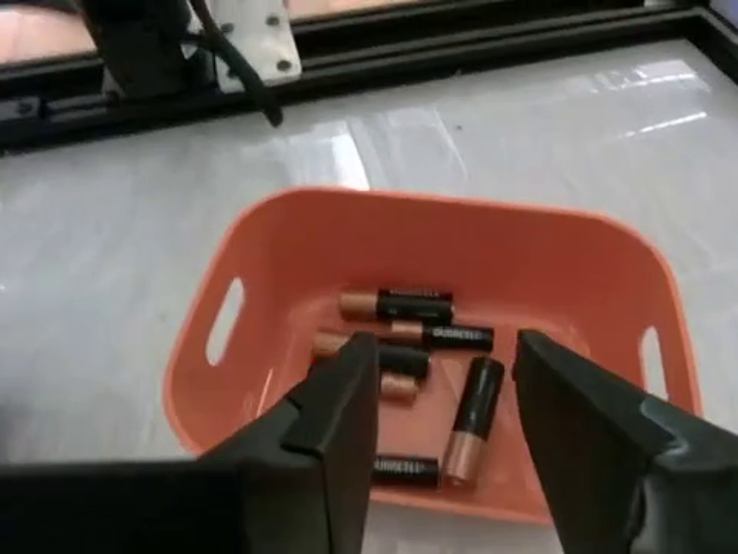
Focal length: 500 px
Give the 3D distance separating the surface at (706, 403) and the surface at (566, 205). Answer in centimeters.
~11.6 cm
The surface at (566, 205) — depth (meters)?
~0.259 m
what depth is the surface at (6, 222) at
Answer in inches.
~11.0 in
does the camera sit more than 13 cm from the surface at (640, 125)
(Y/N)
Y
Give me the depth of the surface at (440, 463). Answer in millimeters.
~184 mm
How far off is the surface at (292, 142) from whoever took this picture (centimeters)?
~30.4 cm
